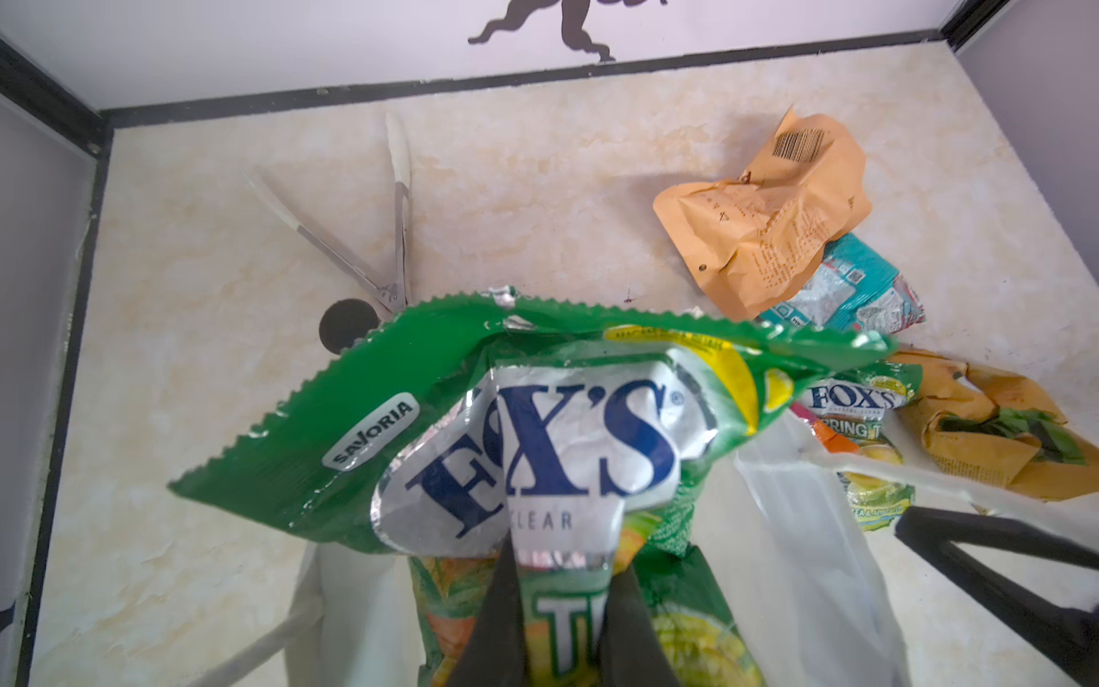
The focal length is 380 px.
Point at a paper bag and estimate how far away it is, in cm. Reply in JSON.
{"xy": [750, 230], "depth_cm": 36.6}
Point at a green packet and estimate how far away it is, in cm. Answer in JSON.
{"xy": [849, 399], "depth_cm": 35.1}
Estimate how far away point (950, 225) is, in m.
0.471
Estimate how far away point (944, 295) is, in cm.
44.1
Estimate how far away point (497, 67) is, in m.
0.511
